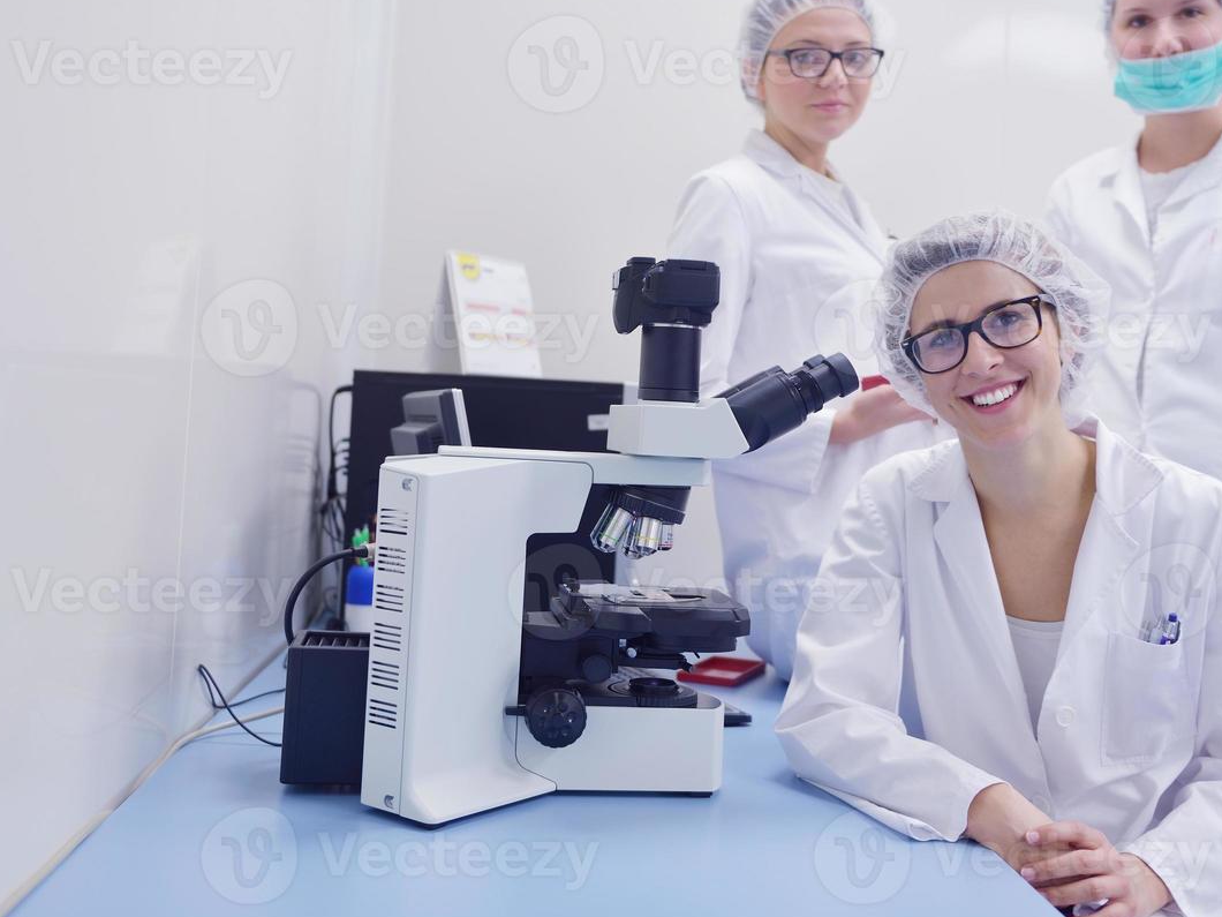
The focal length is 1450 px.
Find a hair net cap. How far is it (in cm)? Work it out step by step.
Location: (1005, 253)
Endpoints: (877, 286), (1109, 303)
Size in the image = √((1109 - 877)² + (303 - 286)²) = 233 px
Real size ≈ 24.0 cm
Depth = focal length × real size / size in the image = 1450 × 24.0 / 233 = 149.4 cm
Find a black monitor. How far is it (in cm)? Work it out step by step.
Location: (481, 413)
Endpoints: (352, 437), (630, 396)
Size in the image = √((630 - 352)² + (437 - 396)²) = 281 px
Real size ≈ 37.7 cm
Depth = focal length × real size / size in the image = 1450 × 37.7 / 281 = 194.5 cm
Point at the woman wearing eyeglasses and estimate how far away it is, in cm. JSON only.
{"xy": [791, 287], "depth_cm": 187.8}
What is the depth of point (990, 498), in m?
1.50
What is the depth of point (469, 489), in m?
1.21
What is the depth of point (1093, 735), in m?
1.37
